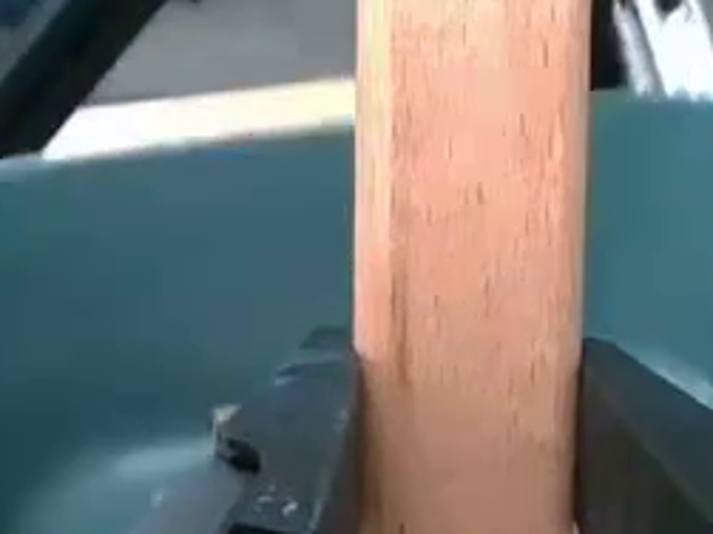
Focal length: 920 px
> Is the point at x=399, y=447 nearer than 20 centimeters to the camera or not? Yes or no?
Yes.
> Is the point at x=634, y=501 nearer than 10 centimeters to the camera or not? Yes or no?
Yes.
> Is the point at x=251, y=461 nearer than 10 centimeters to the camera or not? Yes or no?
Yes.
> Is the point at x=237, y=58 nearer than 400 centimeters to the camera or not? Yes or no?
Yes.
> Is the point at x=407, y=78 nearer than 14 centimeters to the camera or not? Yes or no?
Yes.
> Is the point at x=112, y=316 nearer than 50 centimeters to the camera or not? Yes or no?
Yes.
